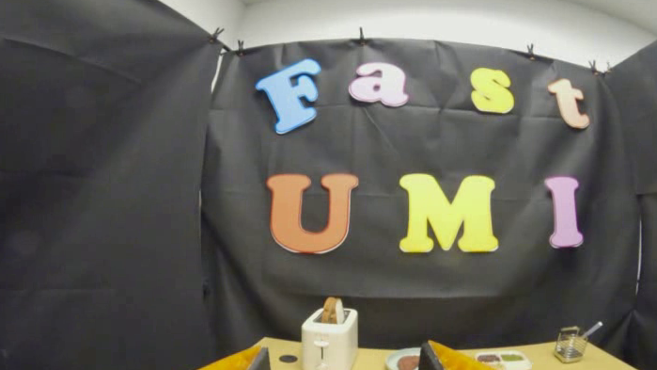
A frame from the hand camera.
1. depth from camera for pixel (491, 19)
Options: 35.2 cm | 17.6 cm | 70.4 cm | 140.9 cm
140.9 cm
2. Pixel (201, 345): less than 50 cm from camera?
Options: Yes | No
No
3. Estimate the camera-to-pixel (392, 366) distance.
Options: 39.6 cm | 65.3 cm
65.3 cm
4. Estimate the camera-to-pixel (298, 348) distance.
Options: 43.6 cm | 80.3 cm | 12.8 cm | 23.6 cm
80.3 cm
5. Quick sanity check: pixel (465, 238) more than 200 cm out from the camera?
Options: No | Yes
No
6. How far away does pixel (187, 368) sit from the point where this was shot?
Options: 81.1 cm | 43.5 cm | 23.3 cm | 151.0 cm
81.1 cm
